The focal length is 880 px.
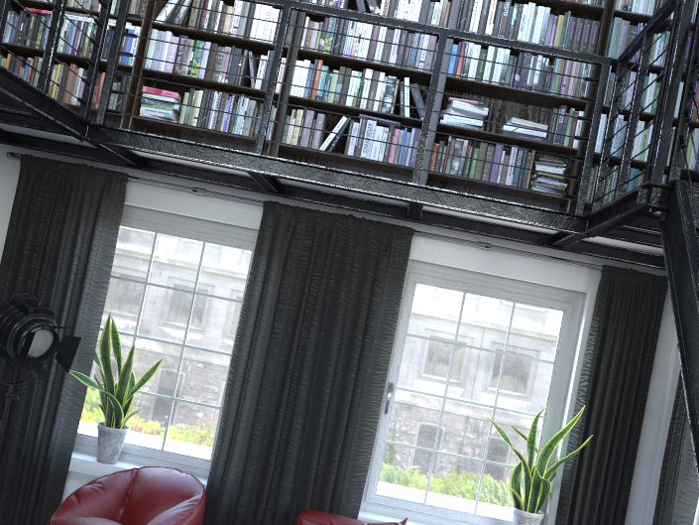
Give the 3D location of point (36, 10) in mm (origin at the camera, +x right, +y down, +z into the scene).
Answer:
(-1890, -1519, 5369)

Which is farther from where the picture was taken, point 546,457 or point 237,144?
point 237,144

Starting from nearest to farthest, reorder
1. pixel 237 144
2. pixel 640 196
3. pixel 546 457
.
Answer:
pixel 640 196 → pixel 546 457 → pixel 237 144

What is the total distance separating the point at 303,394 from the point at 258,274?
30.7 inches

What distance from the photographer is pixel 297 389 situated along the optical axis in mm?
5295

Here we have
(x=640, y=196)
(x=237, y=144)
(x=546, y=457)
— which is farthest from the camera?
(x=237, y=144)

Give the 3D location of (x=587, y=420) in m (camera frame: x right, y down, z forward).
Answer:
(1.43, 0.95, 5.24)

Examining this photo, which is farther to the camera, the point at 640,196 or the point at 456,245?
the point at 456,245

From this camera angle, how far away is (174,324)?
18.5 ft

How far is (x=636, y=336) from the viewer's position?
5.25 meters

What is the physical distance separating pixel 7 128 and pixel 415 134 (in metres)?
2.49

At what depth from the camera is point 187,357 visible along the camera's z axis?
562 cm

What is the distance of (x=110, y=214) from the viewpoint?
545cm

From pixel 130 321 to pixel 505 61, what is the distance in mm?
2842

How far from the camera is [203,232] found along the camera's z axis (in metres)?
5.64

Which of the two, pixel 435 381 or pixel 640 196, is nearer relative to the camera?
pixel 640 196

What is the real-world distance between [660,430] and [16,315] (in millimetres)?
3784

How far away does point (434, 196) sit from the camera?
14.8 feet

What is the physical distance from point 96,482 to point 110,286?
126 centimetres

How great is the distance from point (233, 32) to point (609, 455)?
3397 mm

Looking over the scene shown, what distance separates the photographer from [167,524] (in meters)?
4.62

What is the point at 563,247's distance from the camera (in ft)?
17.4

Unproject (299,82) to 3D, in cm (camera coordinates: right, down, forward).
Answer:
(-30, -107, 527)
